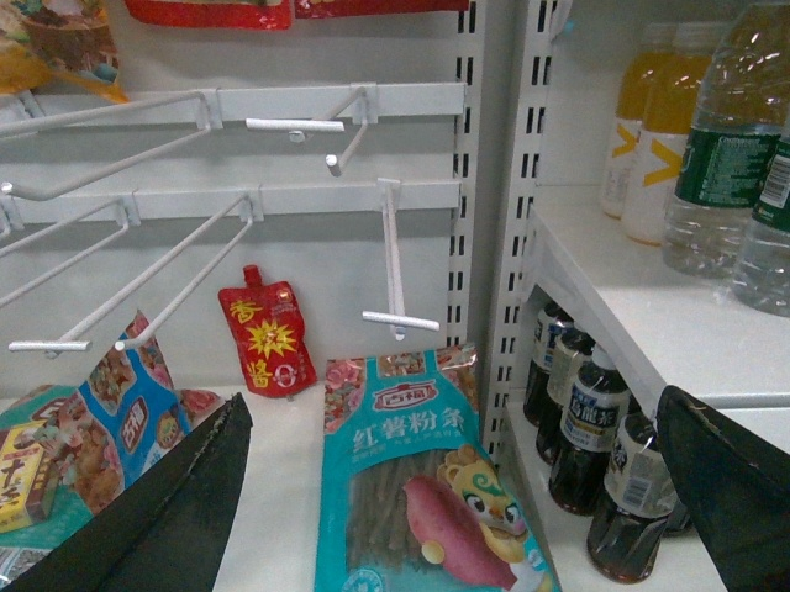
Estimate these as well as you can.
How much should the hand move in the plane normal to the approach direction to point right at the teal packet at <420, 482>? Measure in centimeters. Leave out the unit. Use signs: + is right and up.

(0.6, -30.5)

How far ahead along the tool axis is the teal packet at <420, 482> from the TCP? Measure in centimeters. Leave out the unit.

24.1

